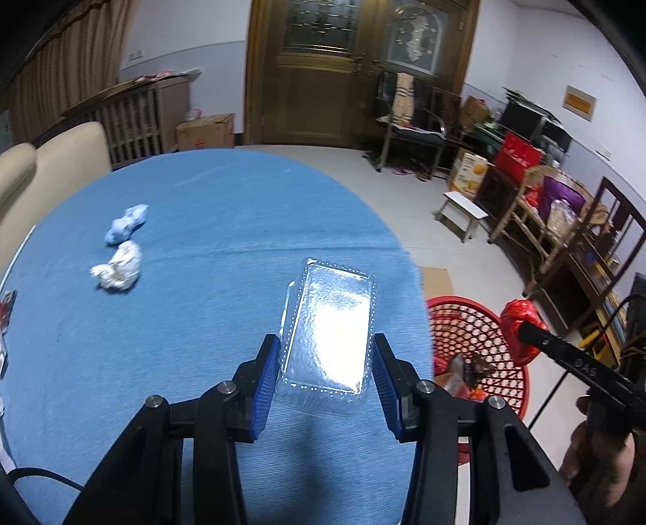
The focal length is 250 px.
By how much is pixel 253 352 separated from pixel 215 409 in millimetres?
153

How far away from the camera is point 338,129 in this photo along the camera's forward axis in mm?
2247

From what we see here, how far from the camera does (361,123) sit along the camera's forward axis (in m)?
2.21

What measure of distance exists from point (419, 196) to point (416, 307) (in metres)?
1.83

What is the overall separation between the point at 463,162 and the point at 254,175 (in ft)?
6.95

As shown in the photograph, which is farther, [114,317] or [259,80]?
[259,80]

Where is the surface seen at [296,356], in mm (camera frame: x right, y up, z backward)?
(-11, -34, -101)

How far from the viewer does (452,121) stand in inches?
80.03

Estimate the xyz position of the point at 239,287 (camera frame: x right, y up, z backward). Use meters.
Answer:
(-0.089, -0.011, -0.257)

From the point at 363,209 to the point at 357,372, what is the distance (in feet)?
1.10

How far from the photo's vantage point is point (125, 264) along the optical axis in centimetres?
21.2

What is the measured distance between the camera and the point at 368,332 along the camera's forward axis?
0.366 feet

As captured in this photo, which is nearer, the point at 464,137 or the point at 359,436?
the point at 359,436

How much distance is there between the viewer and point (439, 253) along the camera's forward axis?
1.35 metres

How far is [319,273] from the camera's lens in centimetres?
12.6

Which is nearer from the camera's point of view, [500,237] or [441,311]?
[441,311]

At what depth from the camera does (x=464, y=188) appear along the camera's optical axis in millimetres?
1914
